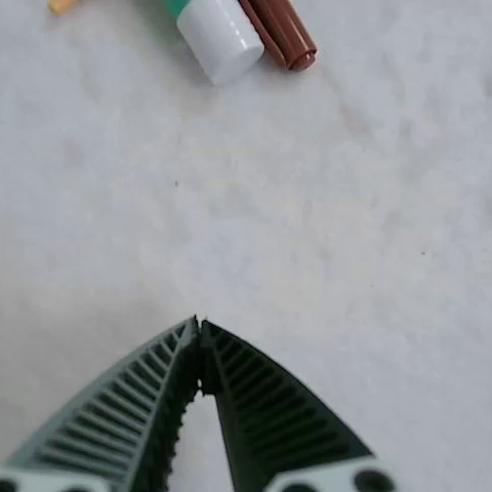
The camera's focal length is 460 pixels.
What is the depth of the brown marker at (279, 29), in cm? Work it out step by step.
Actual size ≈ 1.3 cm
Endpoints: (261, 40), (299, 18)
Size in the image = √((299 − 261)² + (40 − 18)²) = 44 px
Depth = focal length × actual size ÷ size in the image = 460 × 1.3 ÷ 44 = 13.6 cm
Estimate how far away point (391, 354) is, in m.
0.14
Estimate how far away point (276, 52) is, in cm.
14.6
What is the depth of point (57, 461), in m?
0.08
